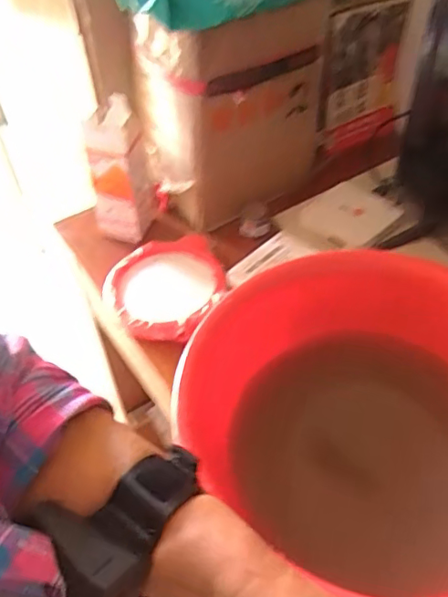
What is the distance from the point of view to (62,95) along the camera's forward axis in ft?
4.269

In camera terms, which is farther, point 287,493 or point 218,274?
point 218,274

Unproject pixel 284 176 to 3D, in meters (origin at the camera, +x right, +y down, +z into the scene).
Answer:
(0.088, -0.179, 0.815)

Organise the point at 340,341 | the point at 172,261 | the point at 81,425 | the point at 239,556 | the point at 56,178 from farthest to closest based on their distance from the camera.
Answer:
1. the point at 56,178
2. the point at 172,261
3. the point at 340,341
4. the point at 81,425
5. the point at 239,556

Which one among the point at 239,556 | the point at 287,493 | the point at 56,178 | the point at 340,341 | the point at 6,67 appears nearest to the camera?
the point at 239,556

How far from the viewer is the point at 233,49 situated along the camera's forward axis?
0.620 m

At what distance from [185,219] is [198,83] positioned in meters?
0.222

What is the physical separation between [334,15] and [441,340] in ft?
1.507

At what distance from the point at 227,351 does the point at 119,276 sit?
8.82 inches

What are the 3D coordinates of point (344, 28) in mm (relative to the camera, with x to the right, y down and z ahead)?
(172, -386, 789)

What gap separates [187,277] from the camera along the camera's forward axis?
2.413 ft

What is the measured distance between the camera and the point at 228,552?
10.58 inches

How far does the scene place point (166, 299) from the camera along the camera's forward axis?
0.737 m

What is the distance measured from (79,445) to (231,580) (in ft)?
0.362

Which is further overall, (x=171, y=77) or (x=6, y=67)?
(x=6, y=67)

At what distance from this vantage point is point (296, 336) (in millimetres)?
601

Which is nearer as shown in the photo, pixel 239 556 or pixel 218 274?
pixel 239 556

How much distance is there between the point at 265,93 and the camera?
69.0 cm

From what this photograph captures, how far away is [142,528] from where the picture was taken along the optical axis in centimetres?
28.7

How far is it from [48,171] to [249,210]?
92.6 centimetres

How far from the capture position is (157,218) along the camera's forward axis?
847mm

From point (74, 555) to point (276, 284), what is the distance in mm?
383

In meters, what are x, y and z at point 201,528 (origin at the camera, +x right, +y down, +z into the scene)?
(-0.011, 0.114, 0.280)
